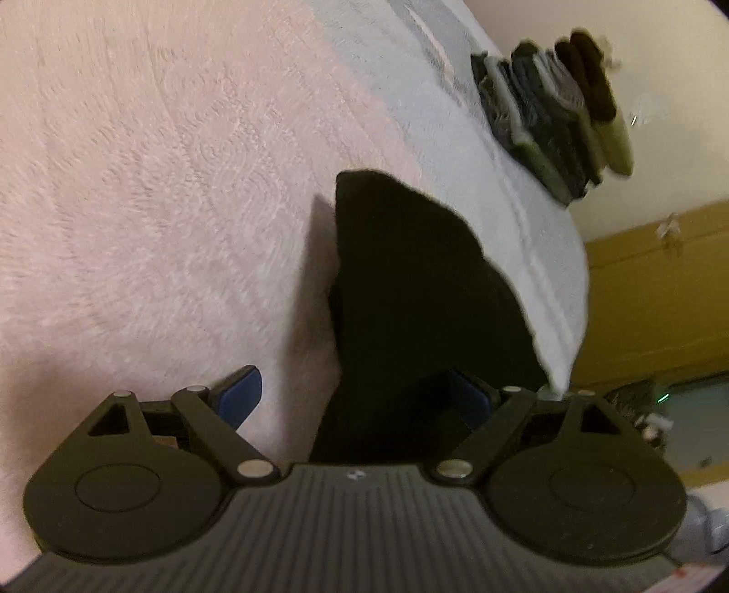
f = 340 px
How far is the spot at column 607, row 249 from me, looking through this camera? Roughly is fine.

about 134 centimeters

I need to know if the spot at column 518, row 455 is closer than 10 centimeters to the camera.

yes

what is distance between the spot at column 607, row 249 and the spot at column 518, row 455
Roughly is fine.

about 172 centimeters

